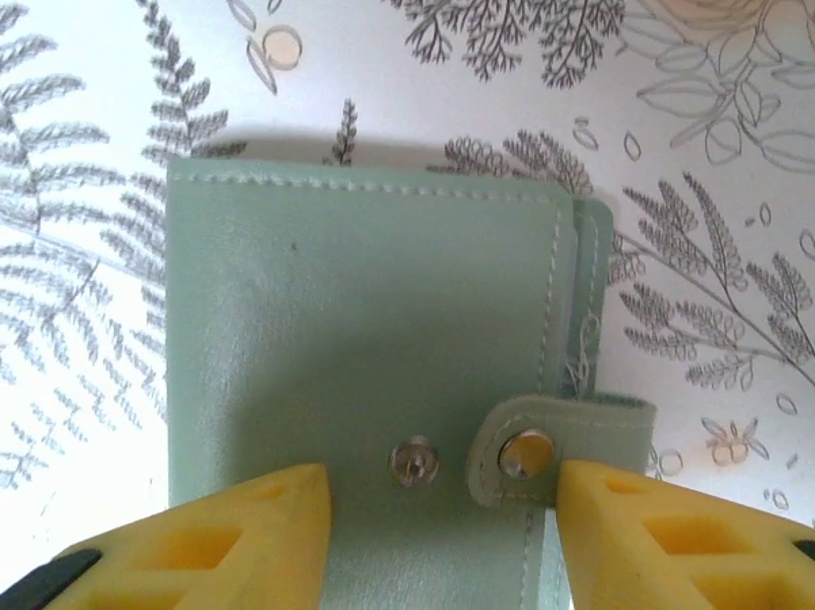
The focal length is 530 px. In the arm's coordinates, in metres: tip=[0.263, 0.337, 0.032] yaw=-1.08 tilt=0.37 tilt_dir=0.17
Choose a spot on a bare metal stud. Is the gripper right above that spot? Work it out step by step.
Bare metal stud: pixel (414, 462)
Where the gripper would land: (441, 473)
Error right in the picture ≈ -0.004 m
Error up in the picture ≈ 0.002 m
Picture right, in the arm's axes = (cos(yaw), sin(yaw)) = (cos(-1.08), sin(-1.08)) = (0.471, -0.882)
Picture up, in the arm's axes = (-sin(yaw), cos(yaw)) = (0.882, 0.471)
Move = error right * picture right + error up * picture up = -0.004 * (0.471, -0.882) + 0.002 * (0.882, 0.471) = (0.000, 0.004) m
New position = tip + move = (0.263, 0.337) + (0.000, 0.004) = (0.263, 0.341) m
Distance to move = sqrt(0.000^2 + 0.004^2) = 0.004 m
Lined up (within 0.02 m)? 0.004 < 0.02, so yes
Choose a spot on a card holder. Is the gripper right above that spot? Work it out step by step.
Card holder: pixel (351, 326)
Where the gripper would land: (441, 473)
Error right in the picture ≈ -0.015 m
Error up in the picture ≈ 0.029 m
Picture right, in the arm's axes = (cos(yaw), sin(yaw)) = (cos(-1.08), sin(-1.08)) = (0.471, -0.882)
Picture up, in the arm's axes = (-sin(yaw), cos(yaw)) = (0.882, 0.471)
Move = error right * picture right + error up * picture up = -0.015 * (0.471, -0.882) + 0.029 * (0.882, 0.471) = (0.019, 0.027) m
New position = tip + move = (0.263, 0.337) + (0.019, 0.027) = (0.282, 0.364) m
Distance to move = sqrt(0.019^2 + 0.027^2) = 0.033 m
Lined up (within 0.02 m)? 0.033 >= 0.02, so no
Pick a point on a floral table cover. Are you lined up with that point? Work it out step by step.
Floral table cover: pixel (82, 96)
Where the gripper would land: (441, 473)
Error right in the picture ≈ -0.063 m
Error up in the picture ≈ 0.071 m
Picture right, in the arm's axes = (cos(yaw), sin(yaw)) = (cos(-1.08), sin(-1.08)) = (0.471, -0.882)
Picture up, in the arm's axes = (-sin(yaw), cos(yaw)) = (0.882, 0.471)
Move = error right * picture right + error up * picture up = -0.063 * (0.471, -0.882) + 0.071 * (0.882, 0.471) = (0.033, 0.089) m
New position = tip + move = (0.263, 0.337) + (0.033, 0.089) = (0.296, 0.426) m
Distance to move = sqrt(0.033^2 + 0.089^2) = 0.095 m
Lined up (within 0.02 m)? 0.095 >= 0.02, so no
